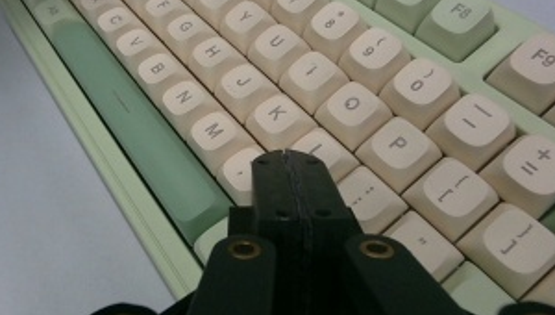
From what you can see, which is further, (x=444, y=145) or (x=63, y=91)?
(x=63, y=91)

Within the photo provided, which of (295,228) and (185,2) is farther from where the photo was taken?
(185,2)

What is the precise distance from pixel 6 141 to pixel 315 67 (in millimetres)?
145

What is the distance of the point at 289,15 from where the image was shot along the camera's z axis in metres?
0.148

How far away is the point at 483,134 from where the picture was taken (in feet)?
0.371

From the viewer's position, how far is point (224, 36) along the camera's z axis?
0.156 m

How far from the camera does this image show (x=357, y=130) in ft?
0.405

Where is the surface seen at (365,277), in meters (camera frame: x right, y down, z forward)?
(0.013, 0.018, 0.061)

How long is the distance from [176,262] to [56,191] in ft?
0.253

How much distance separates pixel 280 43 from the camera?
143 mm

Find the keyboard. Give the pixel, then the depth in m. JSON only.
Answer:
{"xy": [415, 56], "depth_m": 0.135}

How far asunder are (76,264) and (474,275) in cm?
12.9

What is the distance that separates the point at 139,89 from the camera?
0.149 metres

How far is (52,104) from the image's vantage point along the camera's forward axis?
184 millimetres

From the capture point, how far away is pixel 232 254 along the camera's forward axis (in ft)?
0.218

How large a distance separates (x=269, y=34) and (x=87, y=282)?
11.1cm

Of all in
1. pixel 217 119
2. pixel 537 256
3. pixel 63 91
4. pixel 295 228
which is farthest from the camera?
pixel 63 91

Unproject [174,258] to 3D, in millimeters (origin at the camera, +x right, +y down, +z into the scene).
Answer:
(-30, 30, 117)
